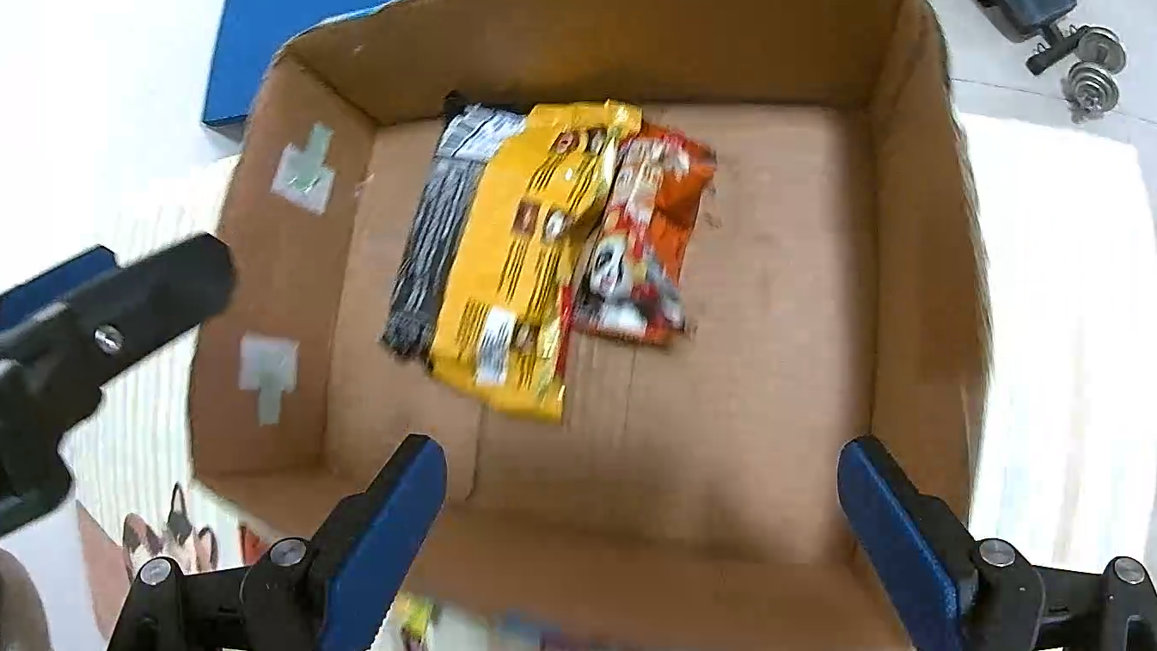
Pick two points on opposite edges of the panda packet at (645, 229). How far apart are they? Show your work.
Physical size ≈ 11.0 cm
Edges: (624, 339), (665, 128)
Size in pixels = sqrt((665 - 624)^2 + (339 - 128)^2) = 215 px
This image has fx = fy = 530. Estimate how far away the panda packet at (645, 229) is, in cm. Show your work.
Depth = focal length * physical size / size in pixels = 530 * 11.0 / 215 = 27.1 cm
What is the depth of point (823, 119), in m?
0.267
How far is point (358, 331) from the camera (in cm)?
30.9
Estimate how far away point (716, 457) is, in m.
0.248
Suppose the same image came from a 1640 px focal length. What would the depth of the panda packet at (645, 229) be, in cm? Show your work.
Depth = focal length * physical size / size in pixels = 1640 * 11.0 / 215 = 83.9 cm
